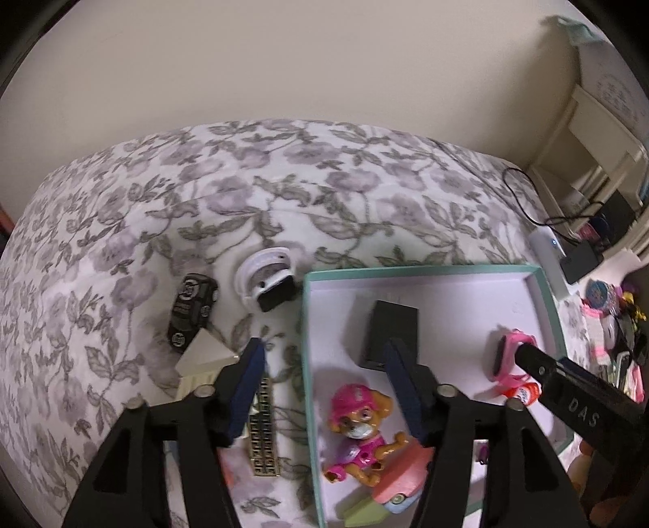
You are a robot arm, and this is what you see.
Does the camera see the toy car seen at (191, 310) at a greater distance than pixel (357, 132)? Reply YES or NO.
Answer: NO
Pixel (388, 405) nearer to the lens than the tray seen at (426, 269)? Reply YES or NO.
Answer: YES
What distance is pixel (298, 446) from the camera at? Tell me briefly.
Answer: Its depth is about 16.3 centimeters.
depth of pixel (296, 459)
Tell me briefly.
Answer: Around 15.8 centimeters.
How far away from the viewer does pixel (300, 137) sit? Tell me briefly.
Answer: 33.2 centimeters.
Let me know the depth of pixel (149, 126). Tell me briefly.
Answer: The camera is 33.8 centimeters from pixel (149, 126).
